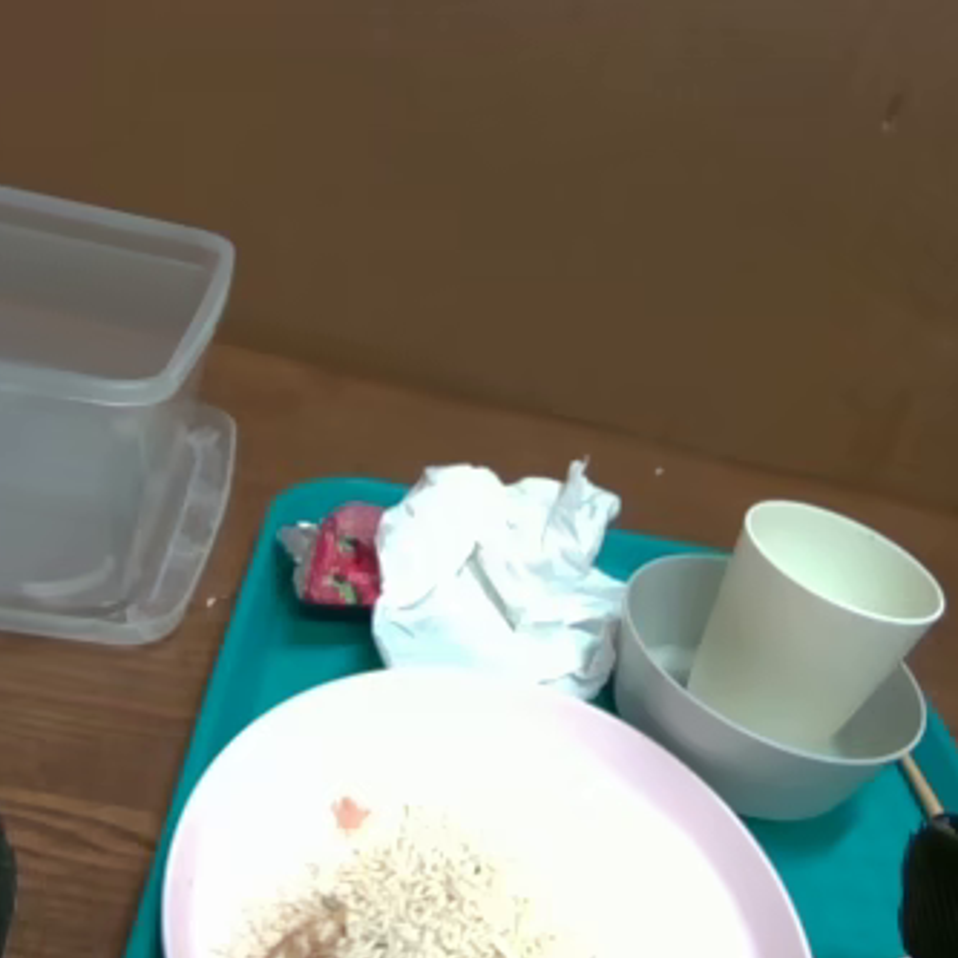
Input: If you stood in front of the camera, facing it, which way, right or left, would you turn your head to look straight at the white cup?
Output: Left
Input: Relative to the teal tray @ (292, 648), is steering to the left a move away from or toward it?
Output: Toward
